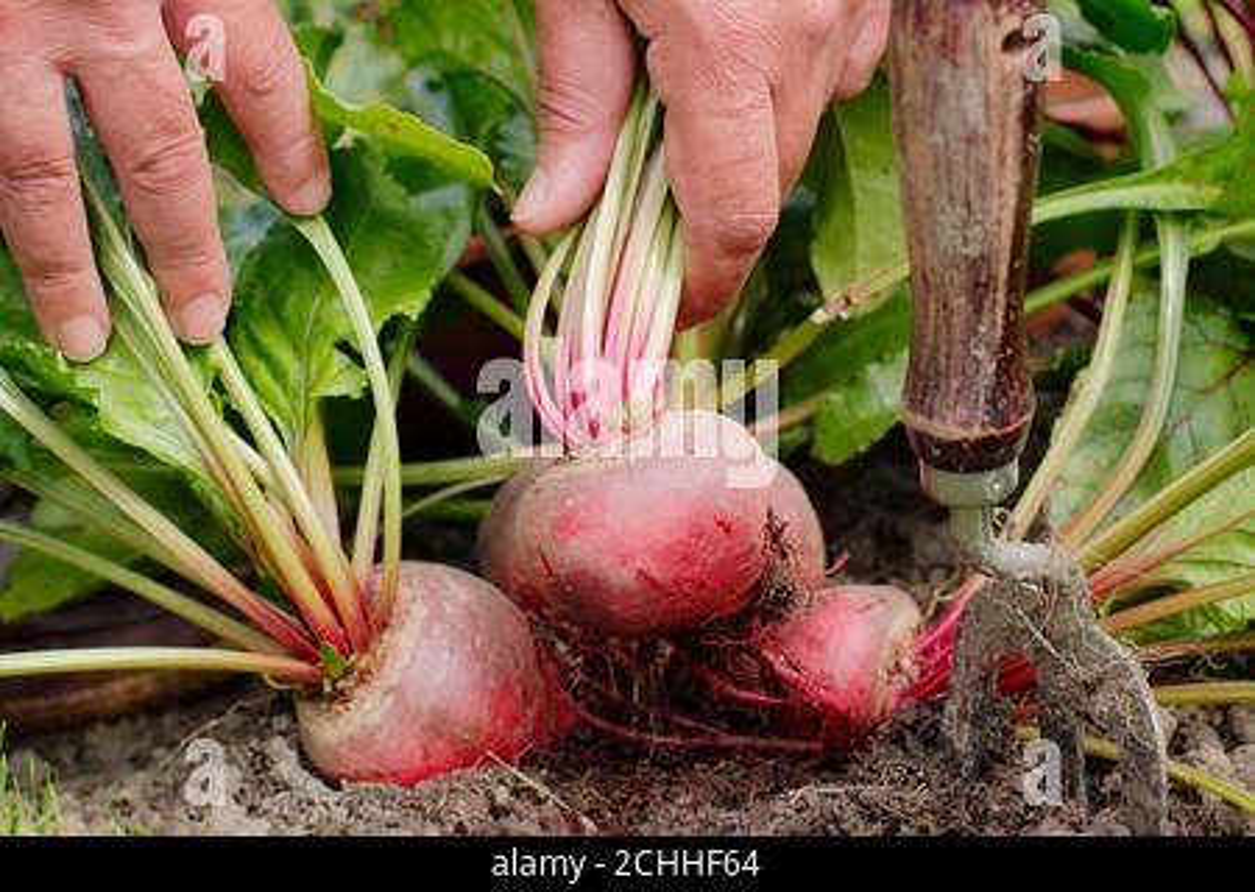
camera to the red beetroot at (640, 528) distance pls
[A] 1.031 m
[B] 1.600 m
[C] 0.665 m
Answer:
[C]
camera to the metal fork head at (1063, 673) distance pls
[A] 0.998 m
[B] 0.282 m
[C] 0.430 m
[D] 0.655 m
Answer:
[D]
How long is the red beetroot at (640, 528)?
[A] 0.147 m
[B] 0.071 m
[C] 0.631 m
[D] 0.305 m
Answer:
[B]
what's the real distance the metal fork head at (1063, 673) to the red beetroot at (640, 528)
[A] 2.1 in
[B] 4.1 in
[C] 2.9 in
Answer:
[B]
